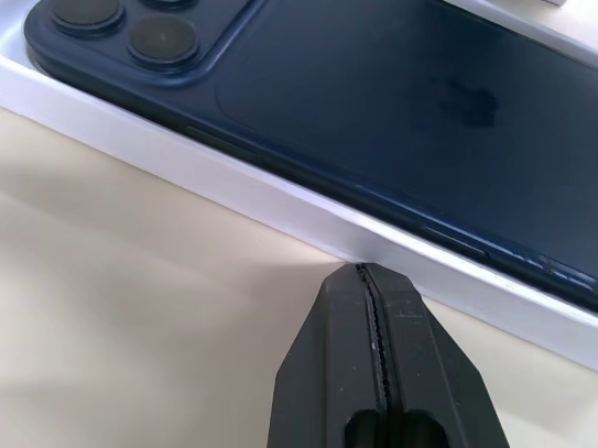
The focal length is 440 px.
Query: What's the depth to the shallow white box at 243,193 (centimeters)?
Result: Its depth is about 9.5 cm.
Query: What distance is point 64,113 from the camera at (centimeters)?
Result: Around 10.0 cm.
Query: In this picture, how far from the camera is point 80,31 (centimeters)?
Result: About 9.8 cm from the camera.
